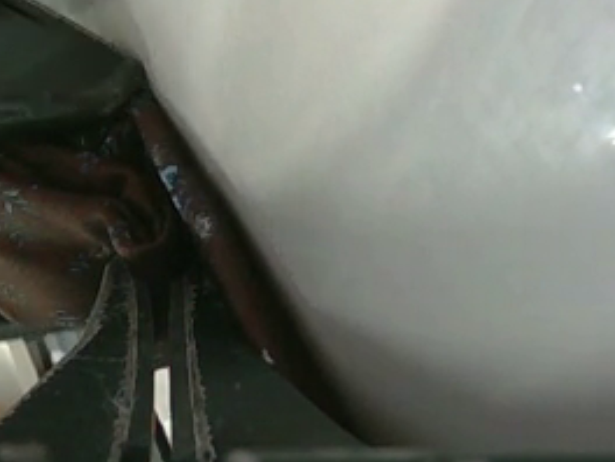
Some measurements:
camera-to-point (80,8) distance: 17.1 cm
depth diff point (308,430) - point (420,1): 2.1 cm
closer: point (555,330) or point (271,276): point (555,330)
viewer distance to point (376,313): 9.5 cm
